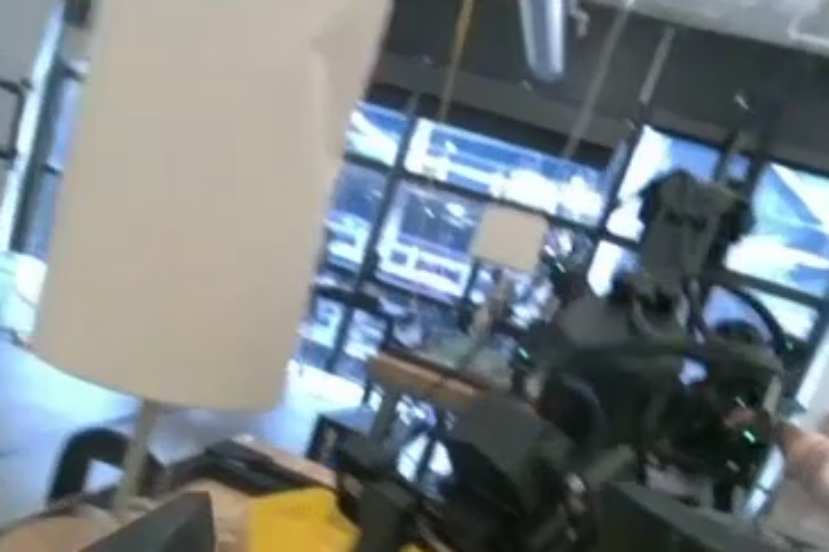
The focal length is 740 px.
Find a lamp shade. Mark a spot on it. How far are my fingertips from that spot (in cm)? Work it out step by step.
Where the fingertips would meet: pixel (418, 517), depth ≈ 11.0 cm
Lamp shade: pixel (232, 64), depth ≈ 36.0 cm
Forward = object depth − fingertip depth = 36.0 − 11.0 = 25.0 cm
Right of the fingertips ≈ -6.8 cm
Down from the fingertips ≈ -17.8 cm
Distance = √(forward² + right² + down²) = √(25.0² + (-6.8)² + (-17.8)²) = 31.4 cm
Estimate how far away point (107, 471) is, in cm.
68.6
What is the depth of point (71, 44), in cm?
480.5
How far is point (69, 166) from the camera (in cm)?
38.8
